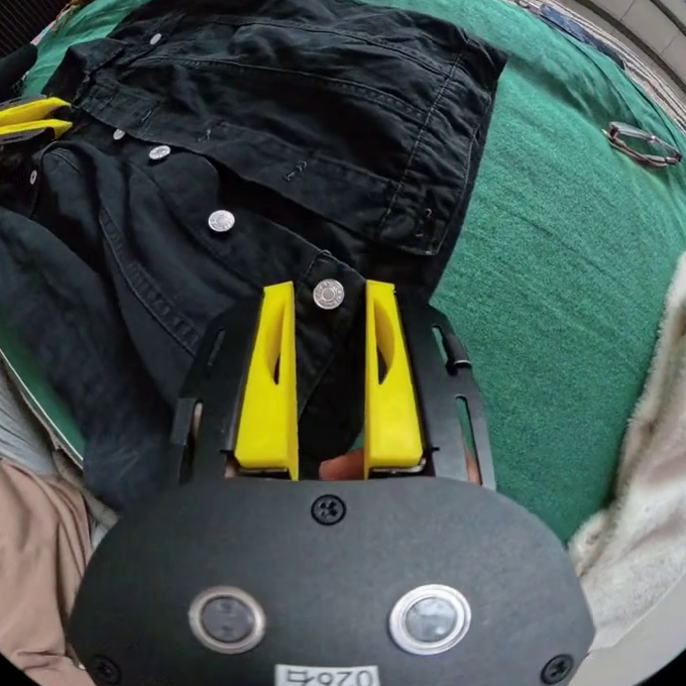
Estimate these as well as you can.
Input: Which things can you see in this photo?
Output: Black jacket, glasses, yellow-tipped grippers, fluffy pale fabric
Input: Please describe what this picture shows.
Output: A black gripper with yellow jaws is held over a black buttoned denim jacket spread on a green surface, with another yellow-tipped gripper at the left edge.
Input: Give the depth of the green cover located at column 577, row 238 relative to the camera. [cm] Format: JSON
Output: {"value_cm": 16.6}
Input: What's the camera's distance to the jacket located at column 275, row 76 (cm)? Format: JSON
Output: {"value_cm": 14.9}
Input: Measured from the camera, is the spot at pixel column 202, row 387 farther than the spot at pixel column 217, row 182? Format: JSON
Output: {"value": false}
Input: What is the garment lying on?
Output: A green cloth-like surface
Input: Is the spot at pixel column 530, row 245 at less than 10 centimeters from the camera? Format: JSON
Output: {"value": false}
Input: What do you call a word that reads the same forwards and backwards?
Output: A palindrome
